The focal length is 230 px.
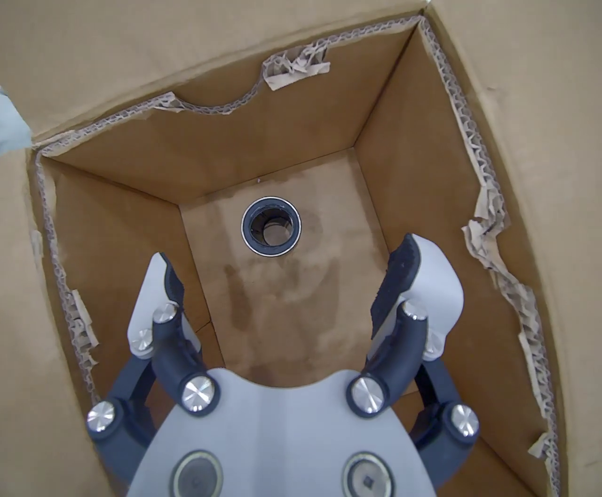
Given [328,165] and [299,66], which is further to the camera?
[328,165]

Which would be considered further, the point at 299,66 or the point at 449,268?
the point at 299,66

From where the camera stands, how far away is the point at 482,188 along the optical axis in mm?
104

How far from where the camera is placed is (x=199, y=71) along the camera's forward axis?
0.11 m

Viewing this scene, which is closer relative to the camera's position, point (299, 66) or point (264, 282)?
point (299, 66)

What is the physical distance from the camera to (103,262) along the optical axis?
0.458ft

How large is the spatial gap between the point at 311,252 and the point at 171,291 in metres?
0.17

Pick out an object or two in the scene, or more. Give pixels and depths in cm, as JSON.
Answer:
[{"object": "box floor", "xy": [292, 305], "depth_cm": 25.2}]

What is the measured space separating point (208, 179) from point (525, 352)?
0.854 feet

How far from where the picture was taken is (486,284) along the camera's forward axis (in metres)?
0.12

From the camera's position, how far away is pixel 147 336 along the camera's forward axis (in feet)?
0.26

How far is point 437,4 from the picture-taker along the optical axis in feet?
0.33

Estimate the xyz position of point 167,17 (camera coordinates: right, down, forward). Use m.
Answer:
(-0.058, -0.103, 0.097)

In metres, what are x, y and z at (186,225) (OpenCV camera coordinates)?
(-0.122, -0.015, 0.259)

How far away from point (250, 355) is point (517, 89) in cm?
29.9

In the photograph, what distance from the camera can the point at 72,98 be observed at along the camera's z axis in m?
0.11

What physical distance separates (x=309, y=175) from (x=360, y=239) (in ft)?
0.30

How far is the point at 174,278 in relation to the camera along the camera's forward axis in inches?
3.90
